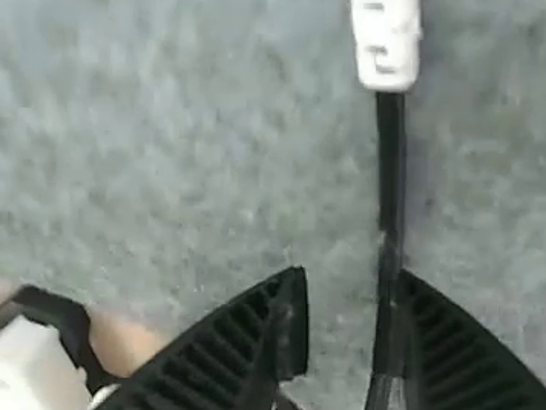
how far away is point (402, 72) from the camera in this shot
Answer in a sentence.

Measured from the camera, point (402, 72) is 12.2cm away.

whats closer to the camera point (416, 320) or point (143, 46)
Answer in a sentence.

Of point (416, 320) and point (143, 46), the one in front from the camera's view is point (416, 320).

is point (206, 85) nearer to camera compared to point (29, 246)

Yes.

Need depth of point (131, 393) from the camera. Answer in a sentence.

The picture puts point (131, 393) at a depth of 9.9cm.

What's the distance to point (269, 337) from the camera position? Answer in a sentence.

In camera coordinates, point (269, 337) has a depth of 11.4cm.

